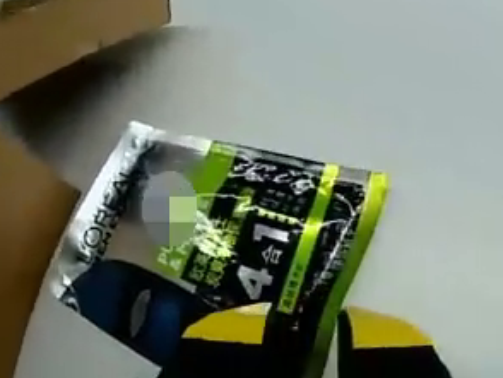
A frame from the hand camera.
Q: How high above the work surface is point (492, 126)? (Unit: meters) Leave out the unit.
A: 0.000
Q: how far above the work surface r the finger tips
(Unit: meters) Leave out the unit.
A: 0.017
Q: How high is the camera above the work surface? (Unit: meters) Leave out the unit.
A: 0.154
